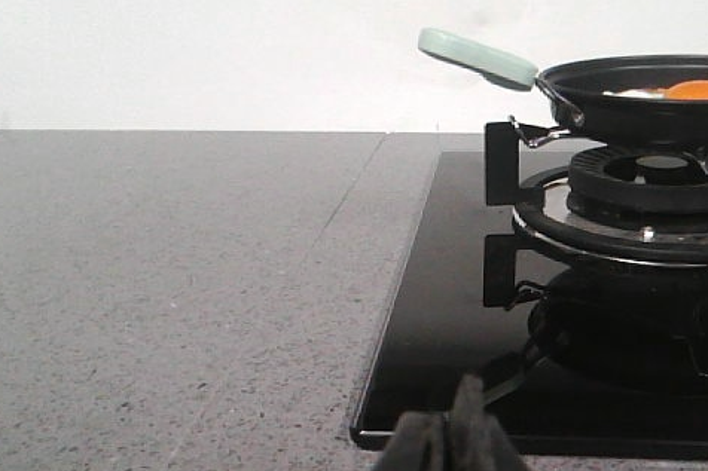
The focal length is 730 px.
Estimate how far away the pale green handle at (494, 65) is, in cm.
36.5
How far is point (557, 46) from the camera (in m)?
0.67
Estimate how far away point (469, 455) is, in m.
0.11
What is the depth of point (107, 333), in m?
0.33
